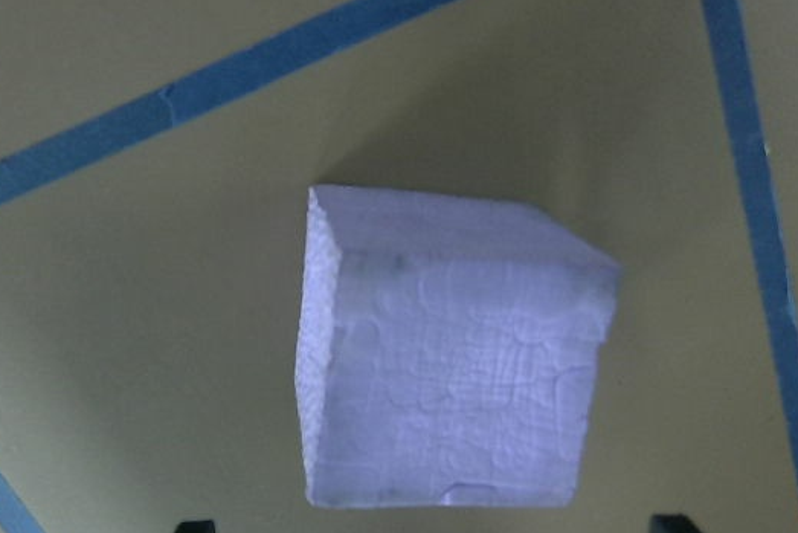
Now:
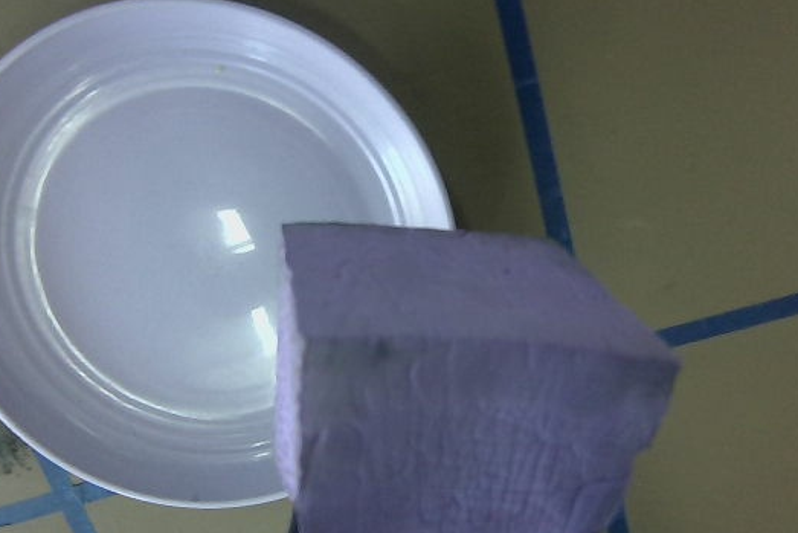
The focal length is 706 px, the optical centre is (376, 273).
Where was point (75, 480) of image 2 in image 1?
out of view
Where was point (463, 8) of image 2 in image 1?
out of view
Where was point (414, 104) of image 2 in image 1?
out of view
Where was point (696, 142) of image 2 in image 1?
out of view
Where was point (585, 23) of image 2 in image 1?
out of view
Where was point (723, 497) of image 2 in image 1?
[170, 444]
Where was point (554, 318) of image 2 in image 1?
moved
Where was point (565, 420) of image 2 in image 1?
moved
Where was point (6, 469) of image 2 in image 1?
out of view
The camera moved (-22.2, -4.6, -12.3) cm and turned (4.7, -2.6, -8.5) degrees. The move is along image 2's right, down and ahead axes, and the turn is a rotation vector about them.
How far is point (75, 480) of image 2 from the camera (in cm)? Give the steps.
In image 1: out of view, so can't triangulate
Depth by eye ≈ 31.4 cm
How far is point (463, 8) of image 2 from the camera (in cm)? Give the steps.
In image 1: out of view, so can't triangulate
Depth by eye ≈ 26.6 cm
